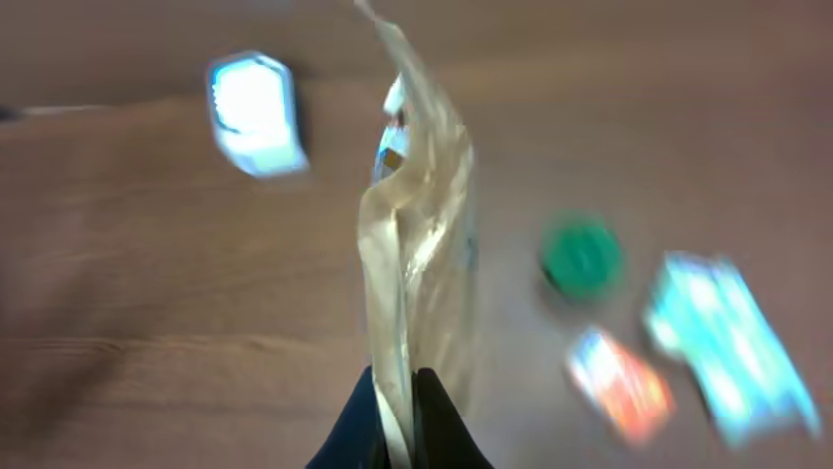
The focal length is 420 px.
Input: In this image, would the teal-and-white wrapper be right or left of the round green lid?
Output: Right.
Input: Considering the gripper fingers open to 8 cm, is the small orange-and-white pack too wide to fit between them?
Output: No.
Input: Moving the small orange-and-white pack toward the round green lid: up or down, as seen in the picture?
Output: Up.
Input: In the camera's frame, what displacement brings the teal-and-white wrapper at 729,345 to where the small orange-and-white pack at 622,384 is? Give left/right, up/down and forward/back. Use cm. No need to be exact.
Output: 9 cm left, 4 cm down and 1 cm forward.
